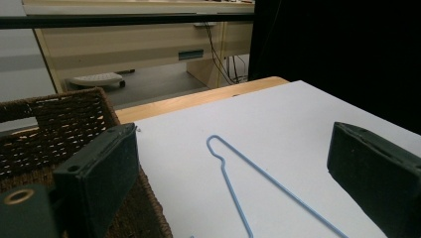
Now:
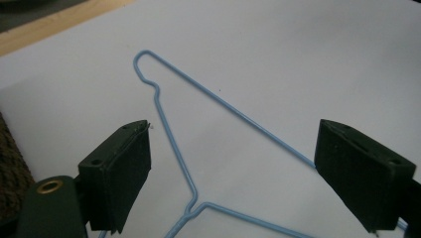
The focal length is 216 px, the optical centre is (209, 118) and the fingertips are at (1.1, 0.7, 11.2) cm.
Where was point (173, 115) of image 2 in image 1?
[234, 180]
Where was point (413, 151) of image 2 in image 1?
out of view
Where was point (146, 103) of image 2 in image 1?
[215, 169]
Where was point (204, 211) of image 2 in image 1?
out of view
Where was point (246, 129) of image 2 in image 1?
[288, 198]
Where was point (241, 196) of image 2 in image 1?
out of view
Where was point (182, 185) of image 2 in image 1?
[241, 229]
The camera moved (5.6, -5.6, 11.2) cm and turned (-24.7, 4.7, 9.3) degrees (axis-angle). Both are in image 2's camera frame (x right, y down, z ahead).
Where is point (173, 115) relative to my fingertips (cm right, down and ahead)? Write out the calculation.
Same point in image 1: (234, 180)
Lens distortion: small
With the camera's turn undone = (234, 180) rotated by (24.7, -4.7, -9.3) degrees = (217, 82)
Disparity in x = 217 − 173 = 44 px
Pixels from centre = 217 − 209 = 8 px
Depth = (focal length × move right − pixels from centre × move ahead) ÷ disparity = (216 × 5.6 − 8 × 11.2) ÷ 44 = (1209.6 − 89.6) ÷ 44 = 1120 ÷ 44 = 25.5 cm
Right of the camera = (x − centre x) × depth ÷ focal length = (173 − 209) × 25.5 ÷ 216 = -4.2 cm
Down from the camera = (y − centre y) × depth ÷ focal length = (115 − 118) × 25.5 ÷ 216 = -0.4 cm
Offset = (right, down, depth) − fingertips = (-4.2, -0.4, 25.5) − (1.1, 0.7, 11.2) = (-5.3, -1.1, 14.3) cm
If I closed now, would that point be between the fingertips? no
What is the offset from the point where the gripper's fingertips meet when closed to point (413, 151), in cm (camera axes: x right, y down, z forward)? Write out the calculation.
Same point in image 1: out of view, so can't triangulate
Depth by eye ≈ 22.4 cm
Right of the camera ≈ 21.4 cm
Down from the camera ≈ 3.4 cm
Offset = (right, down, depth) − fingertips = (21.4, 3.4, 22.4) − (1.1, 0.7, 11.2) = (20.3, 2.7, 11.2) cm
If I closed now, would that point be between the fingertips? no
